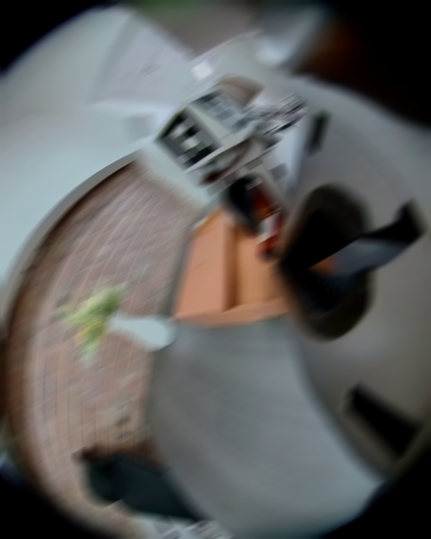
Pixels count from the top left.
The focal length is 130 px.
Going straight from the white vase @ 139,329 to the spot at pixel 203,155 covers 436 mm.
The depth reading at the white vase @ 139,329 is 329 mm.
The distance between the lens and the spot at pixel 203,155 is 108 mm.
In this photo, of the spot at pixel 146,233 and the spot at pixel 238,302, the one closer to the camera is the spot at pixel 238,302.
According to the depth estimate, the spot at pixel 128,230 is 585 mm from the camera.
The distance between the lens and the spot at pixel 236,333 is 192 mm.
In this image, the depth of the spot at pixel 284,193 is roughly 124 mm.
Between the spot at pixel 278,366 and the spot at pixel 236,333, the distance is 84 mm.
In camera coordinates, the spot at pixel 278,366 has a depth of 121 mm.
